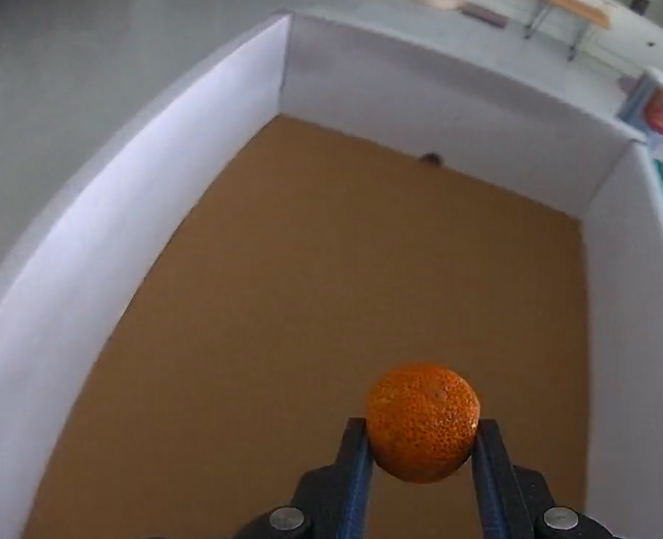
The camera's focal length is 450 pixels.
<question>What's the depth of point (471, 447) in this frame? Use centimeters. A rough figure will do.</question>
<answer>11cm</answer>
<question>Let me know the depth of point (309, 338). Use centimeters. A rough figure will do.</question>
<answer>25cm</answer>
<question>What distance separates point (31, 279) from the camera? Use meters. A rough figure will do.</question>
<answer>0.15m</answer>
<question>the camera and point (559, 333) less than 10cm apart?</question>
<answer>No</answer>
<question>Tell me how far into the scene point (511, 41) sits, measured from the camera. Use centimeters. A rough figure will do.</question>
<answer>202cm</answer>
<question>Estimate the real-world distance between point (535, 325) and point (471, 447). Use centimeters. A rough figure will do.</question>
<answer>20cm</answer>
